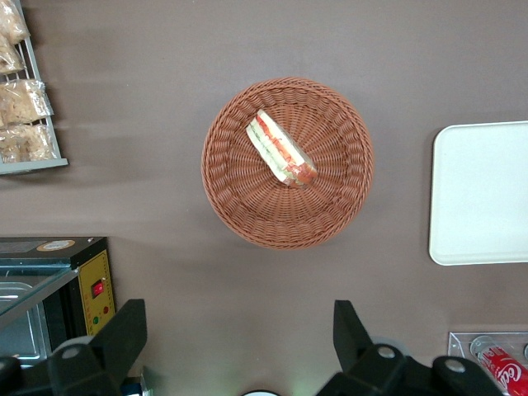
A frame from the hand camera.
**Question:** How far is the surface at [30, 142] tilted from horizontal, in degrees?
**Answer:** 23

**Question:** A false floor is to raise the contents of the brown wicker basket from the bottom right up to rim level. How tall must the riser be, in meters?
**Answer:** 0.046

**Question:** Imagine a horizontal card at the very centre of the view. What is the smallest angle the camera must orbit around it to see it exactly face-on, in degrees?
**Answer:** 11

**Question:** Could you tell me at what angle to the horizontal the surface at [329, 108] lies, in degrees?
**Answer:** 62

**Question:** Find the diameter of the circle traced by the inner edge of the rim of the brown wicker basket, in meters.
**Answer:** 0.275

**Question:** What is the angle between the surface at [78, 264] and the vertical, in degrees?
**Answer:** 1

